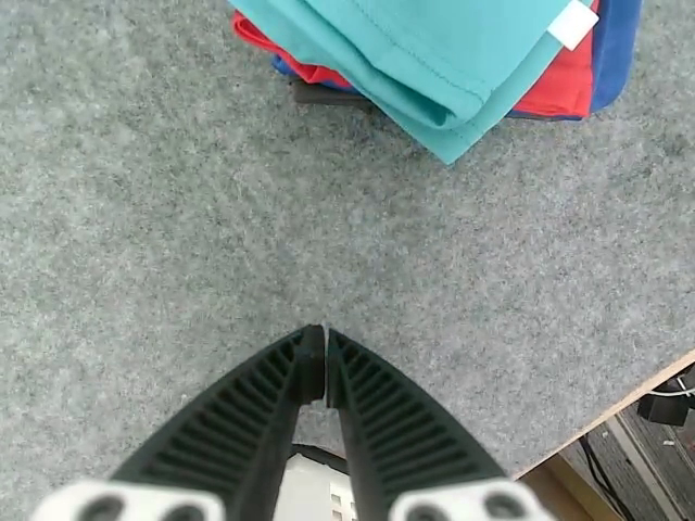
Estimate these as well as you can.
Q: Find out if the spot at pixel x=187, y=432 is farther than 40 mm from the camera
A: Yep
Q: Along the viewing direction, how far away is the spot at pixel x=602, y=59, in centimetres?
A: 19.4
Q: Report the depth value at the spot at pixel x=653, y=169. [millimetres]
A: 255
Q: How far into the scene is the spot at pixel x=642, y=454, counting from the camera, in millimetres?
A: 1035
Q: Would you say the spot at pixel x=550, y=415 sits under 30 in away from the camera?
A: Yep
